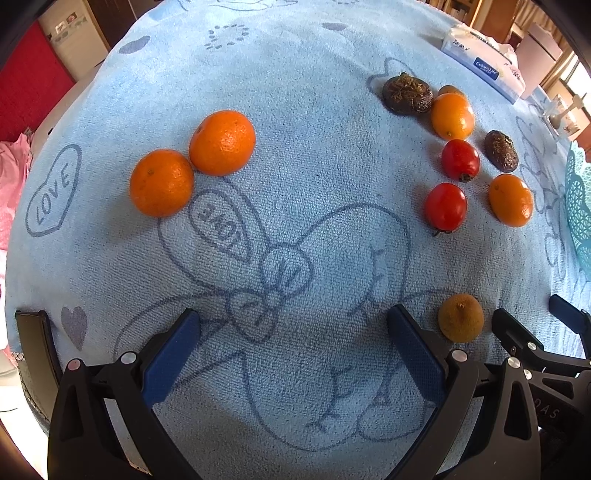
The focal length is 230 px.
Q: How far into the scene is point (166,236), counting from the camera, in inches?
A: 5.2 inches
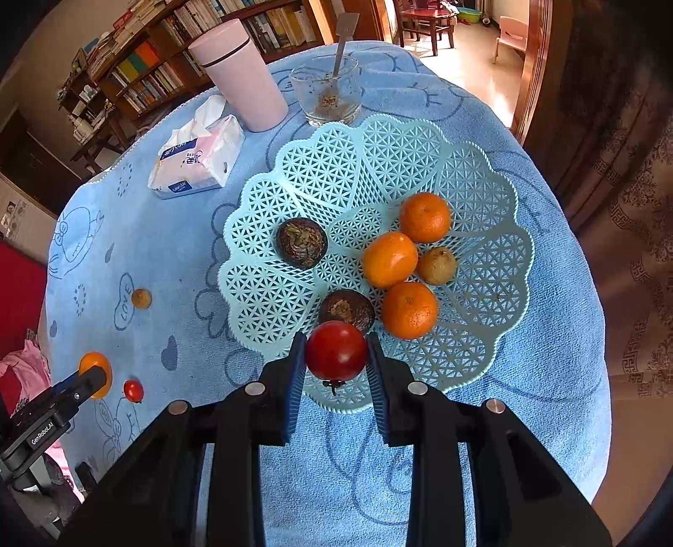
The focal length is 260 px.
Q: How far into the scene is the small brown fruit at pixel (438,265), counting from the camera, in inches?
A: 6.5 inches
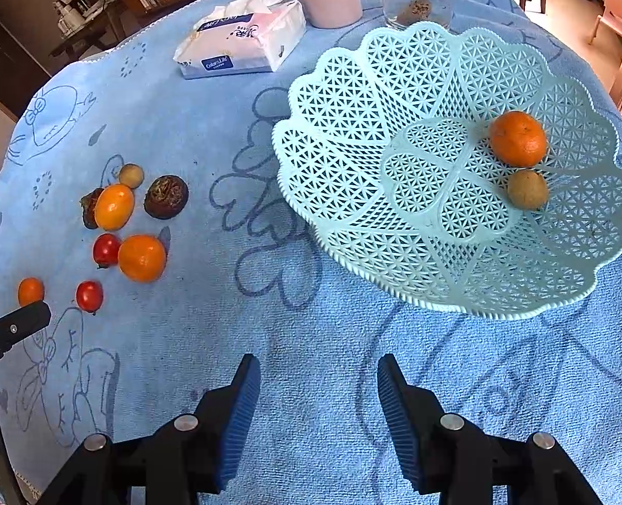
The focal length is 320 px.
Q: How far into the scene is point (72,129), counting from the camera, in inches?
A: 15.1 inches
